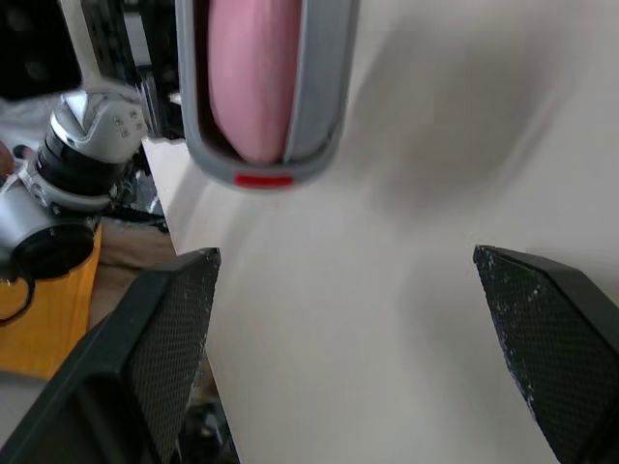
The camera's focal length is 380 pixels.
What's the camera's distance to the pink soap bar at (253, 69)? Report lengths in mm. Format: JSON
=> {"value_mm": 75}
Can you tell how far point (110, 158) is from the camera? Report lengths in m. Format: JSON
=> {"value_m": 0.302}
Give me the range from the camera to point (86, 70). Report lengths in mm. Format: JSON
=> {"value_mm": 165}
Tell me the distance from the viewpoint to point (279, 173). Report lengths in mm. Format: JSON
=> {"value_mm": 92}
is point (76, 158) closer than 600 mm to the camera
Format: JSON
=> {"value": true}
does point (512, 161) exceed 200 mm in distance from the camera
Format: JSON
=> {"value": false}
